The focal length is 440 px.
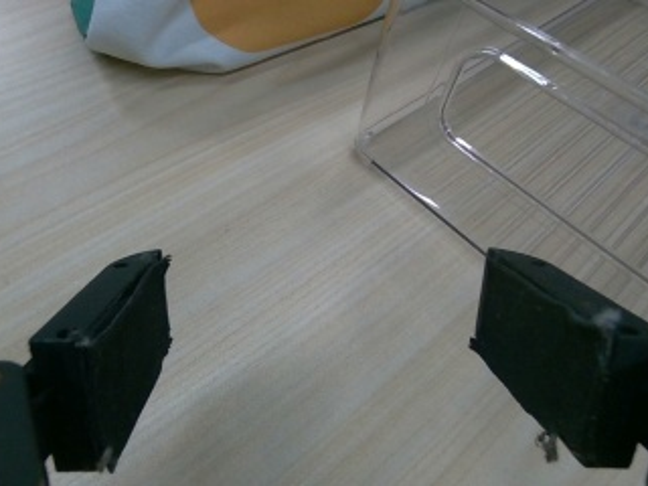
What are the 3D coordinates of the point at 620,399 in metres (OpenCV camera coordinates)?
(0.044, 0.023, 0.069)

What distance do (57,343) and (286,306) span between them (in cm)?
9.3

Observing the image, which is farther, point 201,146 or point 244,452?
point 201,146

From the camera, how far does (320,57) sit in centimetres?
23.0

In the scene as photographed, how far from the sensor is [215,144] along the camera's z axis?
18.6 cm

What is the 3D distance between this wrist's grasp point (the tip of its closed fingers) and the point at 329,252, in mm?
49

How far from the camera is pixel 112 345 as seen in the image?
0.066 meters

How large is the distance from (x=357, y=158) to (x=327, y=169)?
1.5 centimetres

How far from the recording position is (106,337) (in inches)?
2.52

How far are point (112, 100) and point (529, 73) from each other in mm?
212

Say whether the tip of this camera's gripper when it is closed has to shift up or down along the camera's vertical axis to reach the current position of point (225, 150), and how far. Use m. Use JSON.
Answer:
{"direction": "up", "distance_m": 0.047}

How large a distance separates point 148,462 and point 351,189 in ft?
0.395

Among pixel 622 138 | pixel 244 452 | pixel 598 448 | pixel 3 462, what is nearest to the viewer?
pixel 3 462

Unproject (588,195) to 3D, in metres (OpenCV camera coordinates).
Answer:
(0.114, -0.021, 0.198)

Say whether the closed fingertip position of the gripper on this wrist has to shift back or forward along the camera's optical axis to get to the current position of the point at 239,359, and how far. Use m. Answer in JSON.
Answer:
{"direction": "forward", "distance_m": 0.022}

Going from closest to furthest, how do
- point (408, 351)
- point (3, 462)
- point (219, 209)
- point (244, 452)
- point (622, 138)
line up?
point (3, 462) → point (244, 452) → point (408, 351) → point (219, 209) → point (622, 138)

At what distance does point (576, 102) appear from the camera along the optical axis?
23.5cm

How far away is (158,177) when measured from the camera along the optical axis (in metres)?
0.171

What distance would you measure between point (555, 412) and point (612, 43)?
0.279 m

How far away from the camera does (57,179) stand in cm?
16.3

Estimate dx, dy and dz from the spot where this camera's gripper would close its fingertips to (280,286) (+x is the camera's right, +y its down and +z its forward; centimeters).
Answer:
(-1.6, 0.8, 3.8)

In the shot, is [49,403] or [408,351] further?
[408,351]

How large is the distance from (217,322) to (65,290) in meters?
0.052

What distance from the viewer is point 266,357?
0.137 m

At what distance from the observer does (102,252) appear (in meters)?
0.149

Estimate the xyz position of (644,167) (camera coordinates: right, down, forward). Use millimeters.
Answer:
(148, -35, 214)

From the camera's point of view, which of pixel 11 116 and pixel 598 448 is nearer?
pixel 598 448
